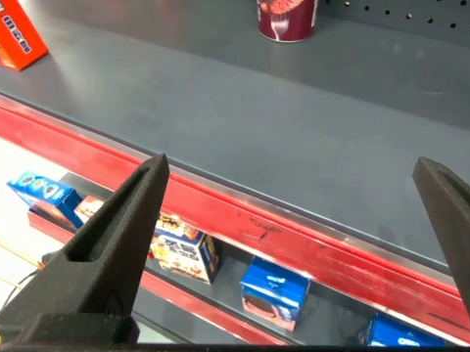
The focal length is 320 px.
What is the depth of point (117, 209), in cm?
9.3
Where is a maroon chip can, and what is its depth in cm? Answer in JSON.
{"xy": [286, 16], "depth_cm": 36.4}
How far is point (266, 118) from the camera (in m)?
0.31
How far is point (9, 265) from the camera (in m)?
1.15
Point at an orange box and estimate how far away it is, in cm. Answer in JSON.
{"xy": [1, 40], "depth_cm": 31.6}
